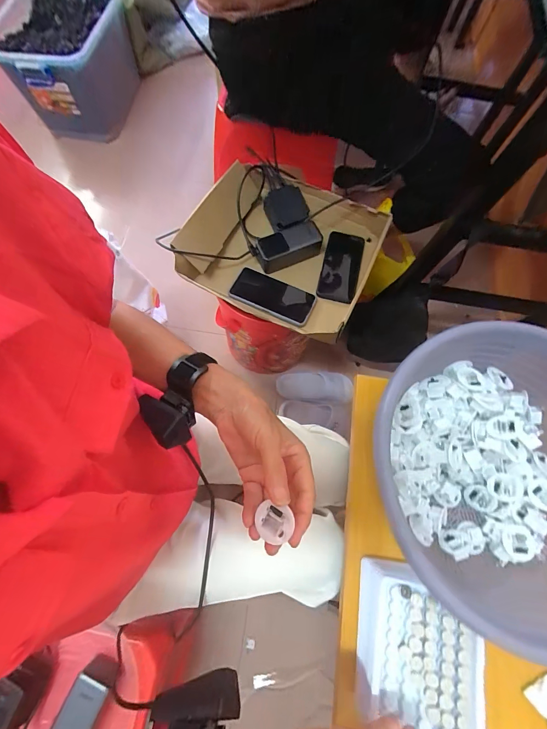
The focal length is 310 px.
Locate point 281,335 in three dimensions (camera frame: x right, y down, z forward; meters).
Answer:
(0.017, -0.060, 0.658)

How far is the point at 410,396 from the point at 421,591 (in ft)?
0.628

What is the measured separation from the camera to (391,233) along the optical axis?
0.789m

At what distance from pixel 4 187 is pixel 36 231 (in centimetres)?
2.5

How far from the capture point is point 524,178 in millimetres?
435

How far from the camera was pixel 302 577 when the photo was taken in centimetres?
39.8

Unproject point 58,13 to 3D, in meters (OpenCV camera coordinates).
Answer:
(-0.651, -1.064, 0.952)

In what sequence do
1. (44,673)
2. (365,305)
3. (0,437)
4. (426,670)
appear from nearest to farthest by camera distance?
(0,437), (426,670), (44,673), (365,305)

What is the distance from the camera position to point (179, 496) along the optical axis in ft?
1.229

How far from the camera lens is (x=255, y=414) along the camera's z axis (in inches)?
11.16

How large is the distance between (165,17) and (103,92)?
12.57 inches

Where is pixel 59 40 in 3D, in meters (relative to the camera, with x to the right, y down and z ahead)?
(-0.636, -0.962, 0.933)

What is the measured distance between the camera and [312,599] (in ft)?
1.339

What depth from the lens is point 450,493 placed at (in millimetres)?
369

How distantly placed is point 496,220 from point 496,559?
1.587ft

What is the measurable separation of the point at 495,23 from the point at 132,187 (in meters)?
1.999

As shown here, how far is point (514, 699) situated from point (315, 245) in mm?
681

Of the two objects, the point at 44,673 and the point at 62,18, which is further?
the point at 62,18

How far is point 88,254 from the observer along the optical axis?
225 millimetres

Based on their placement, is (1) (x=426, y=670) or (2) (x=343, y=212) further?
(2) (x=343, y=212)

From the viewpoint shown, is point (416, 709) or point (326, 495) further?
point (326, 495)

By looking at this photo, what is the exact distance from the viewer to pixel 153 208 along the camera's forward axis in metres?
1.520

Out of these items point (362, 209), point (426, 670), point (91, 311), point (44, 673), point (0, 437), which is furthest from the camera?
point (362, 209)
